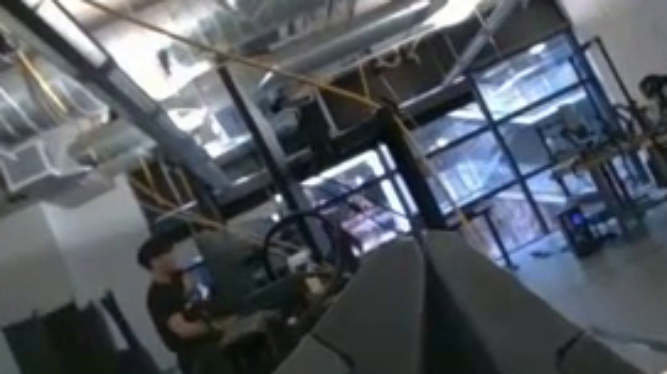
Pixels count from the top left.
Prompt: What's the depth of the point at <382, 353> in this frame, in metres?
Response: 0.071

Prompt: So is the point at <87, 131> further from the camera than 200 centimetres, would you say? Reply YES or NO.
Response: YES.

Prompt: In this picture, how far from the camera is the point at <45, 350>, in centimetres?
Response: 348.1

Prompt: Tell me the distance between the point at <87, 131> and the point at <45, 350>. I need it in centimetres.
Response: 118.6

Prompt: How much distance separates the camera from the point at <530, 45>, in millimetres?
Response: 4538

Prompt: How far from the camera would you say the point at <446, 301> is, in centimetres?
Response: 8.5

